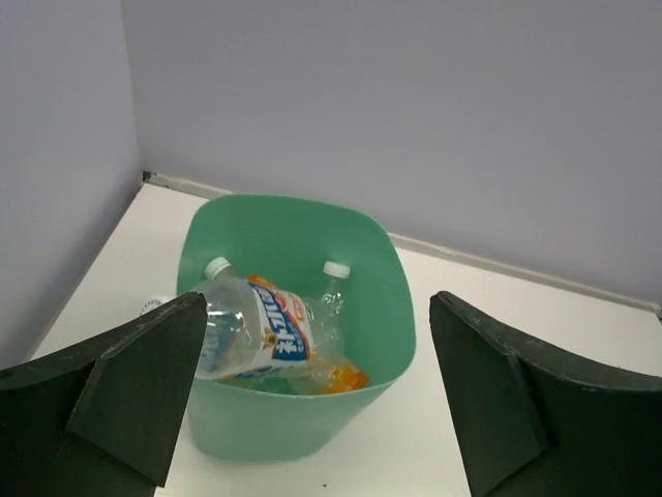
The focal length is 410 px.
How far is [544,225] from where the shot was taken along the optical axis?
784mm

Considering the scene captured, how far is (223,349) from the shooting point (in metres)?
0.264

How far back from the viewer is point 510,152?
0.677 meters

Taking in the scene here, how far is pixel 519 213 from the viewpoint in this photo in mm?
770

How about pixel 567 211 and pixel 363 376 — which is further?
pixel 567 211

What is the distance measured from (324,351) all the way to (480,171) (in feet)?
1.655

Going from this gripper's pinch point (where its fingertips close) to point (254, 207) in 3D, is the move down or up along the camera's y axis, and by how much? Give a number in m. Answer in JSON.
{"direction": "up", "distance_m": 0.065}

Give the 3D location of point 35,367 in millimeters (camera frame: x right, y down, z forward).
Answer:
(-59, 22, 80)

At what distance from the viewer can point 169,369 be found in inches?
4.56

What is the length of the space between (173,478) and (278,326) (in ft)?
0.999

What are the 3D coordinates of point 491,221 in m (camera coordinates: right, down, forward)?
(0.309, -0.065, 0.790)

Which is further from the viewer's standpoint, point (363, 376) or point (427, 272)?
point (427, 272)

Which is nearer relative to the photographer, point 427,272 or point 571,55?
point 571,55

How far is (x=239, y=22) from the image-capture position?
0.565 metres

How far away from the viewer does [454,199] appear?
761mm

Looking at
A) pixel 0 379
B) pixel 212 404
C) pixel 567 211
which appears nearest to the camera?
pixel 0 379

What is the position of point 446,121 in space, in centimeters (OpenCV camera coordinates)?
(18.0, -21.3, 64.8)

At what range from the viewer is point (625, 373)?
0.075m

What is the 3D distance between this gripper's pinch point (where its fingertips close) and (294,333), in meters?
0.157

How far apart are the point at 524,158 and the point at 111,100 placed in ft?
2.191

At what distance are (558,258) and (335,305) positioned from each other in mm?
597

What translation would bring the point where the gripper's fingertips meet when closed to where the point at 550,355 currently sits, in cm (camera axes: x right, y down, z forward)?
(5.3, 0.6, -6.3)

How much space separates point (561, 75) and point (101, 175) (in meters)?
0.705

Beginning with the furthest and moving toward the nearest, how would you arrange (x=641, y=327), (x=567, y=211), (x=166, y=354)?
(x=641, y=327), (x=567, y=211), (x=166, y=354)

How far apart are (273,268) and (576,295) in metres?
0.696

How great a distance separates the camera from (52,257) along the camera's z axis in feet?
1.795

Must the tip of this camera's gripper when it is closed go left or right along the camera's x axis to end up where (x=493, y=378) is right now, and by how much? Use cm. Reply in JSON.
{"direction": "right", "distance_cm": 4.4}
